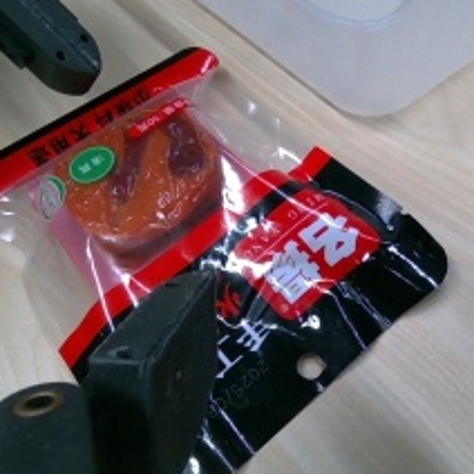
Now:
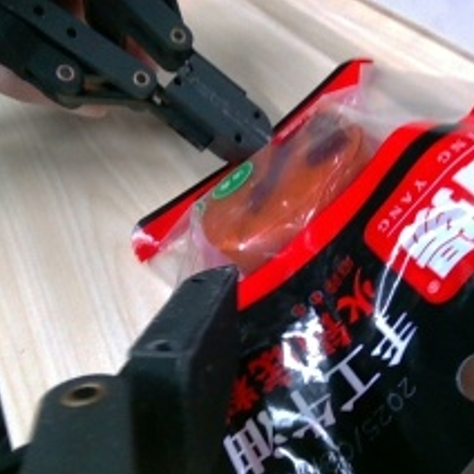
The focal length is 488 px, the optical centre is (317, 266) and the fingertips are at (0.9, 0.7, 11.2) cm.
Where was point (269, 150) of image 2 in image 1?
[122, 136]
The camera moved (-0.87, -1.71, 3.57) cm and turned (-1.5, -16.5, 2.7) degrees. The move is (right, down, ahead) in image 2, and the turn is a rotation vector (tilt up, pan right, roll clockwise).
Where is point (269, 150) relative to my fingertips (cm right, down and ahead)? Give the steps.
In image 1: (122, 136)
Lens distortion: too large to triangulate
Estimated depth ≈ 16.7 cm
Right of the camera = (x - centre x) · depth / focal length = (269 - 317) · 16.7 / 488 = -1.6 cm
Down from the camera = (y - centre y) · depth / focal length = (150 - 266) · 16.7 / 488 = -4.0 cm
From the fingertips = (right, down, depth) - fingertips = (-1.6, -4.0, 16.7) - (0.9, 0.7, 11.2) = (-2.5, -4.7, 5.5) cm
Would the fingertips close on that exact spot? no
